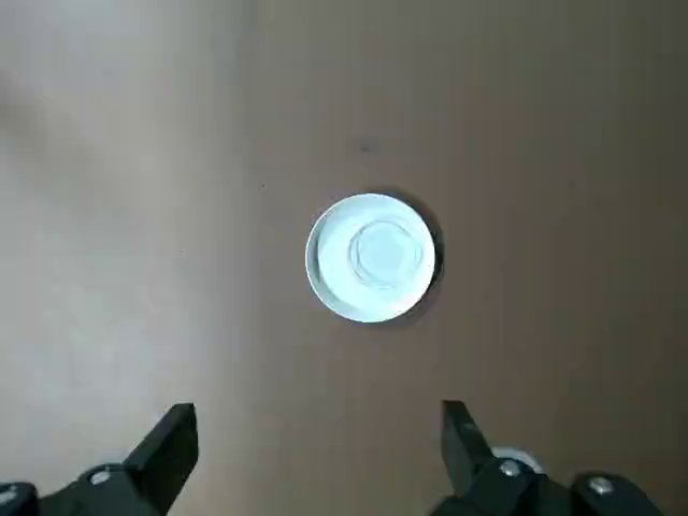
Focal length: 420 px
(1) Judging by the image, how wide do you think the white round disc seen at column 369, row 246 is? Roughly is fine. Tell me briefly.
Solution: Best guess: 18 centimeters.
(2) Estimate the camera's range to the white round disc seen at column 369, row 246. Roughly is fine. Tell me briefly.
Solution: 61 centimeters or so.
